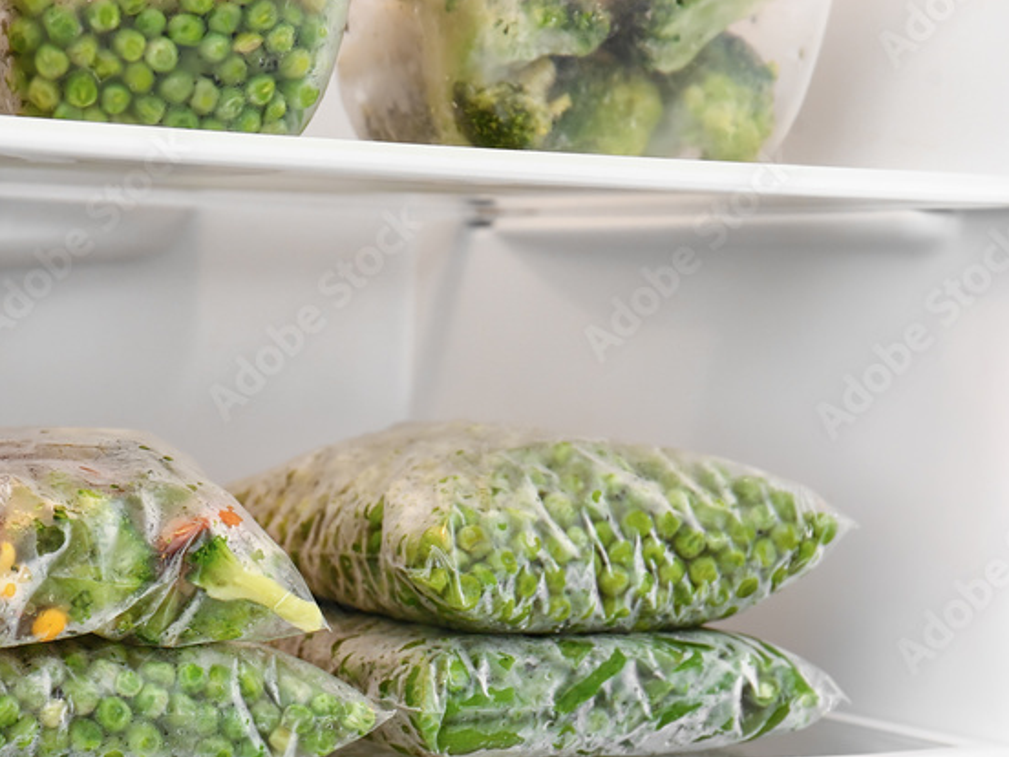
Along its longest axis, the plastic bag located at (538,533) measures 0.19 meters.
